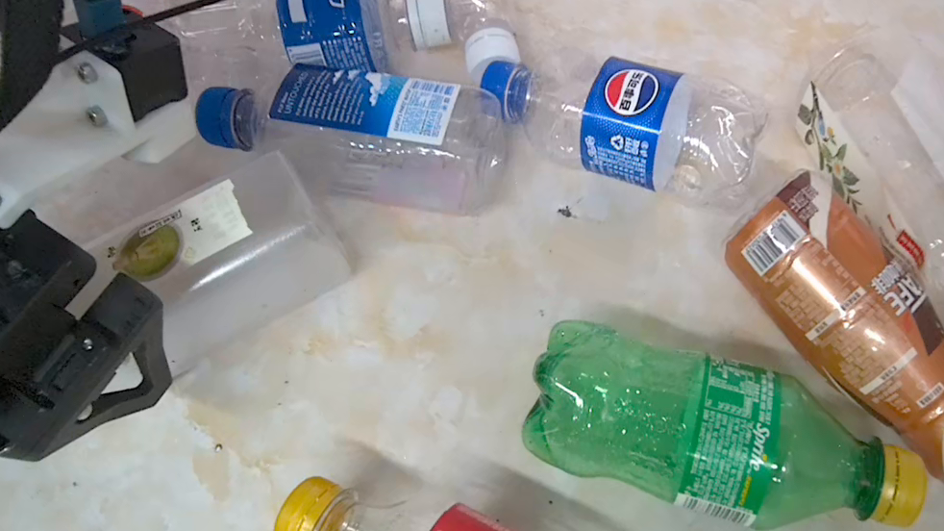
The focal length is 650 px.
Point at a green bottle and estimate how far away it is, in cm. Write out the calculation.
Location: (671, 419)
Edge pixels: (540, 389), (920, 493)
Span in pixels = sqrt((920 - 540)^2 + (493 - 389)^2) = 394 px
Physical span ≈ 15.4 cm
Depth = focal length * physical span / span in pixels = 650 * 15.4 / 394 = 25.4 cm
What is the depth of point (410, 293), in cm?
34.3
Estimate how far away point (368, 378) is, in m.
0.323
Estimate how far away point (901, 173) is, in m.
0.308
